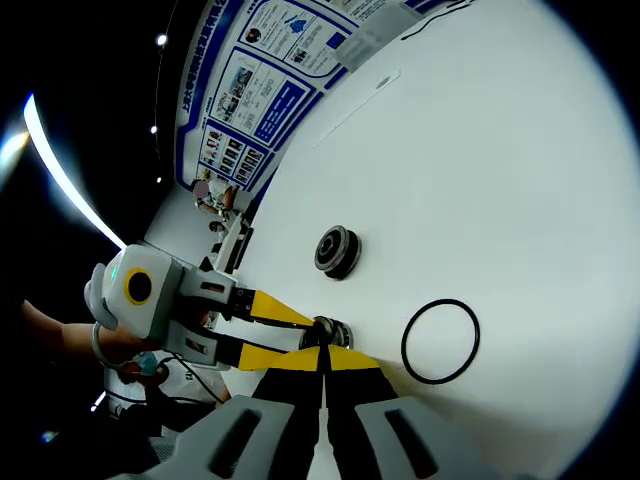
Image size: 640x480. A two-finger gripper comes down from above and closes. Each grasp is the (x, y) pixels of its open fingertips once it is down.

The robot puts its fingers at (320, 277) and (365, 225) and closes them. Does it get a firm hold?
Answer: Yes

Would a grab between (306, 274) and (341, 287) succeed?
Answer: No

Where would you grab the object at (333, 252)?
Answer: [[323, 287], [358, 221]]

